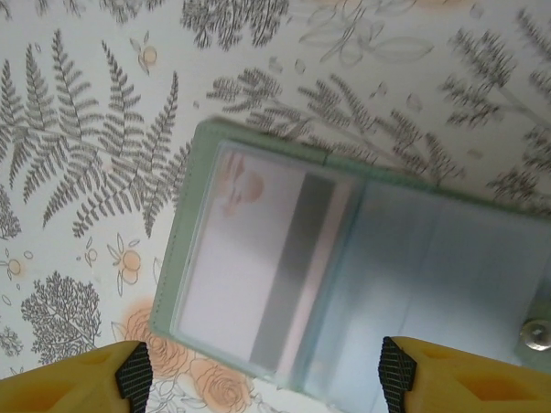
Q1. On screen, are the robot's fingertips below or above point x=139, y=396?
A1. above

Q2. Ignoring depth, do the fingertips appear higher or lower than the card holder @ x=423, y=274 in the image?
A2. lower

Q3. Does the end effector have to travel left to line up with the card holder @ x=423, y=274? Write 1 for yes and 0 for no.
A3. 0

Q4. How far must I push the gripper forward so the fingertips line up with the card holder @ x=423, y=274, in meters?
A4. 0.041 m

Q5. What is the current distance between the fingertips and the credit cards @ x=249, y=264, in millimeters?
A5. 63 mm

